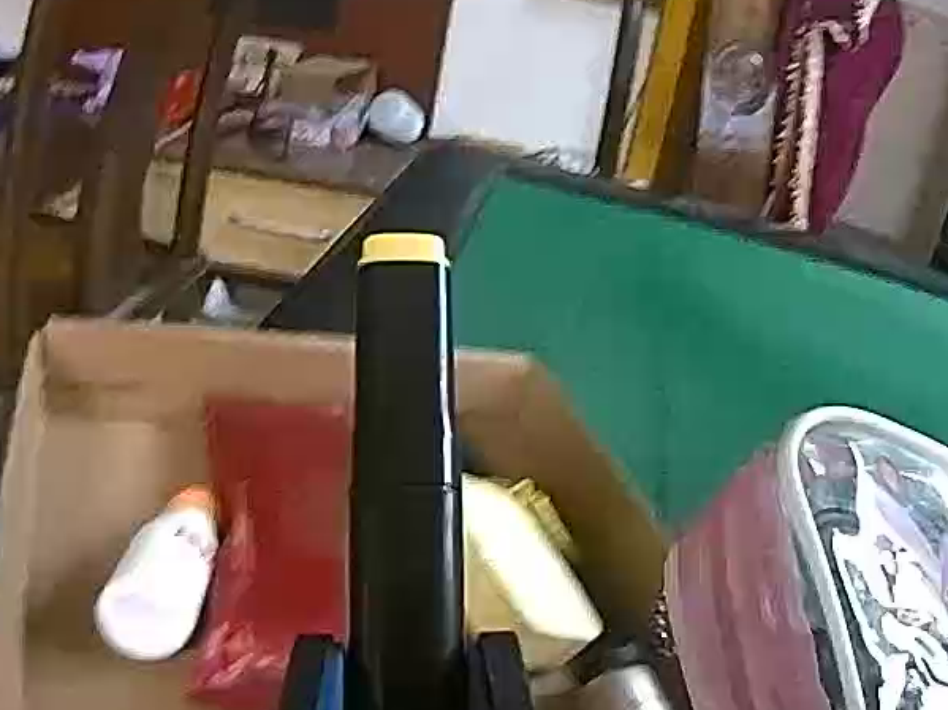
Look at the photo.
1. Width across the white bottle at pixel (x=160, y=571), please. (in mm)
27 mm
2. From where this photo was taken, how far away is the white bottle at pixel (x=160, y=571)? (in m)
0.259 m
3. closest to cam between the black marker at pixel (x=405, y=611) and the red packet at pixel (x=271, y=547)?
The black marker
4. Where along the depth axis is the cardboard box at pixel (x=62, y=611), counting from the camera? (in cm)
27.7 cm
